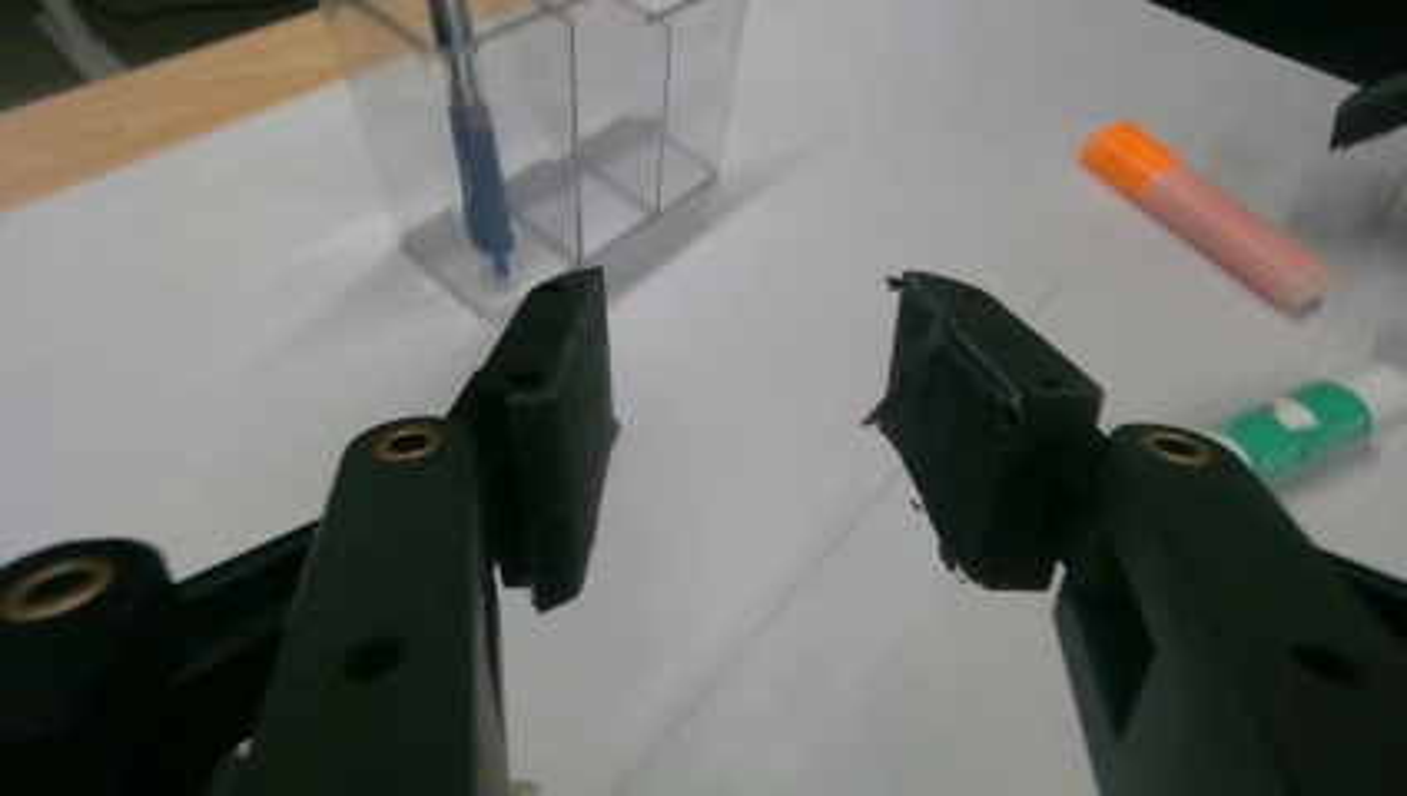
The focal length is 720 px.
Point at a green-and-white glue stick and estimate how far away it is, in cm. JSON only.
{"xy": [1332, 416], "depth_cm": 23.1}
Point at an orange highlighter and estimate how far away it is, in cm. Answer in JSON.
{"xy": [1272, 263], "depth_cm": 29.5}
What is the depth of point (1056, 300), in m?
0.288
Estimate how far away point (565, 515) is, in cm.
8.5
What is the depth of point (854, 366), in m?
0.258
